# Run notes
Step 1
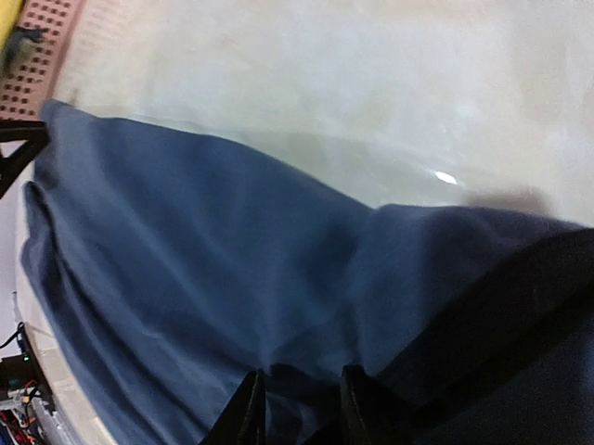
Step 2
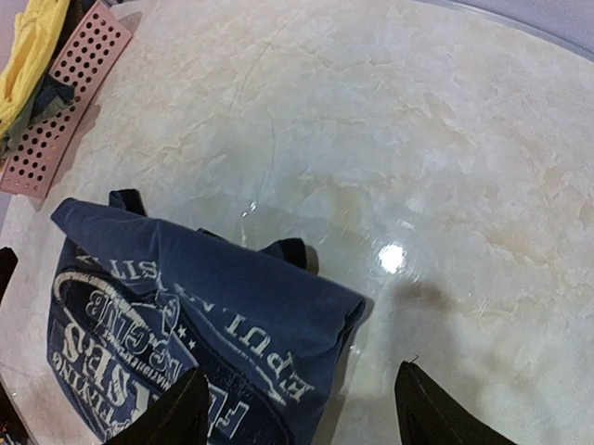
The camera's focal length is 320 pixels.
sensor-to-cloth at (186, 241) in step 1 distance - 14 centimeters.
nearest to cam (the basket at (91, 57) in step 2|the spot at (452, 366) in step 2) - The spot at (452, 366) in step 2.
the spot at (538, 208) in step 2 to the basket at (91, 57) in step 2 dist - 50 centimeters.
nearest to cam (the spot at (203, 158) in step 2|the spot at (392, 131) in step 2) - The spot at (392, 131) in step 2.
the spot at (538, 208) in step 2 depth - 17 centimeters.
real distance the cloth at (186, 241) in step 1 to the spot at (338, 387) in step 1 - 9 centimeters.
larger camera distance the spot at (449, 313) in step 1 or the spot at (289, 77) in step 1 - The spot at (289, 77) in step 1.
